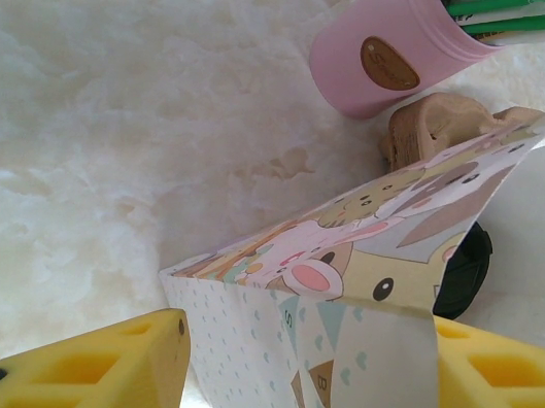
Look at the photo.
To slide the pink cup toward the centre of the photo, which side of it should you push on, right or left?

right

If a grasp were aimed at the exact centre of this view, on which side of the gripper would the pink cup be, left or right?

right

